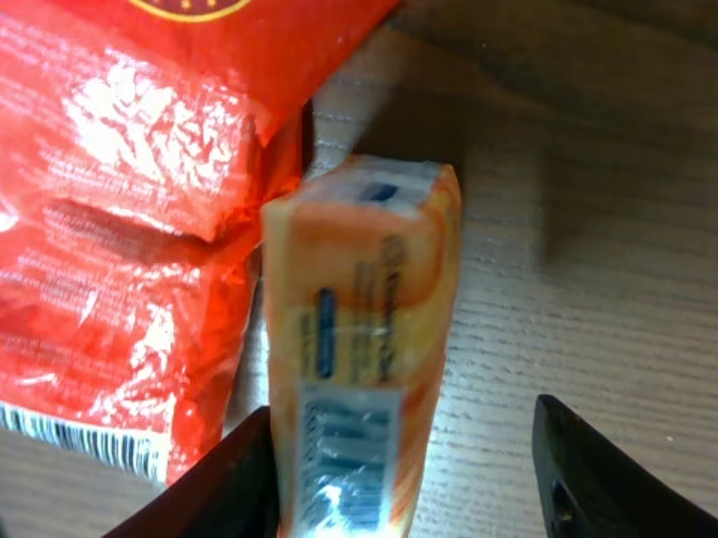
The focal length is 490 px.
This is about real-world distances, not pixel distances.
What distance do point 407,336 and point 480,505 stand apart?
0.103 meters

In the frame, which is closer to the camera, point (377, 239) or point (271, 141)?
point (377, 239)

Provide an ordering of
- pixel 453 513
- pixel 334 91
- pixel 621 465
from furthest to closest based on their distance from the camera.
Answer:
1. pixel 453 513
2. pixel 334 91
3. pixel 621 465

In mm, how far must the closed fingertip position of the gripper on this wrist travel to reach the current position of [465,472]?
58

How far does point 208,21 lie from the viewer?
0.082m

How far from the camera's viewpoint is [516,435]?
0.133 meters

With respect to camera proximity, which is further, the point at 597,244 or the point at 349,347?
the point at 597,244

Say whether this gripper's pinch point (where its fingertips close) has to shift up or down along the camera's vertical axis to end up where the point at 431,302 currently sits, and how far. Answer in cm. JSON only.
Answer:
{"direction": "up", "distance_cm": 3.0}

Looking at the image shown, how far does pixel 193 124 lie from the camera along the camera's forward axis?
90 mm

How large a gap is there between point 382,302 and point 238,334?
0.062 m

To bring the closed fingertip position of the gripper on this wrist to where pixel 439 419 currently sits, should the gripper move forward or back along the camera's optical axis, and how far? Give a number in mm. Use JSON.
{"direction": "forward", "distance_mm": 40}

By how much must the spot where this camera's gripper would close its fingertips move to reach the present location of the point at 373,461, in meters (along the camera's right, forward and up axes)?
(-0.005, -0.021, 0.005)

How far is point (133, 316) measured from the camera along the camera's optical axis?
10.6 centimetres

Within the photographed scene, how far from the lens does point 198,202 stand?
0.324 feet

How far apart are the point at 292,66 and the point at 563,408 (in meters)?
0.077

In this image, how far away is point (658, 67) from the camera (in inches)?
3.80

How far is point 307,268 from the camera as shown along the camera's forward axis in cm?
6.6

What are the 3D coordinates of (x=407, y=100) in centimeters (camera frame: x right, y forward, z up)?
(1.1, 10.7, 3.7)

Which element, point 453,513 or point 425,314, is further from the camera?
point 453,513

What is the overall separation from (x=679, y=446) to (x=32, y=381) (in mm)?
162

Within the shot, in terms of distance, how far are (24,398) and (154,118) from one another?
0.069 metres

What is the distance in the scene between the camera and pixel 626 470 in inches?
2.46

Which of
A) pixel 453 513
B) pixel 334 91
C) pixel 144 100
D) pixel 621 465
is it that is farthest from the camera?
pixel 453 513

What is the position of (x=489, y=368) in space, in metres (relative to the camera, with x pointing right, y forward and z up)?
(0.035, 0.127, -0.027)

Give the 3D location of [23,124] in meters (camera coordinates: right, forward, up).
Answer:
(-0.060, 0.091, 0.026)

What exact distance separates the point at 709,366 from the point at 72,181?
15.3 centimetres

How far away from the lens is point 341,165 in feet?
0.351
